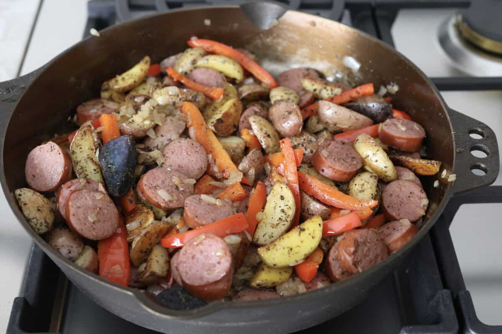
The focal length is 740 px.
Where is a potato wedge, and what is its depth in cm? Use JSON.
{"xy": [293, 245], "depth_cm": 46.5}
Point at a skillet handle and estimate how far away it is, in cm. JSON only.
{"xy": [466, 155], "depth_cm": 48.0}
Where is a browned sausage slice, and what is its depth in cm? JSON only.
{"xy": [165, 188], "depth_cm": 49.3}
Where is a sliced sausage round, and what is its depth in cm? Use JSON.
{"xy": [206, 266], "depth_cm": 43.9}
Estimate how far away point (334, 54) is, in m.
0.61
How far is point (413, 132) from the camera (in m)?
0.54
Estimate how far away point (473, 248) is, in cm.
55.3
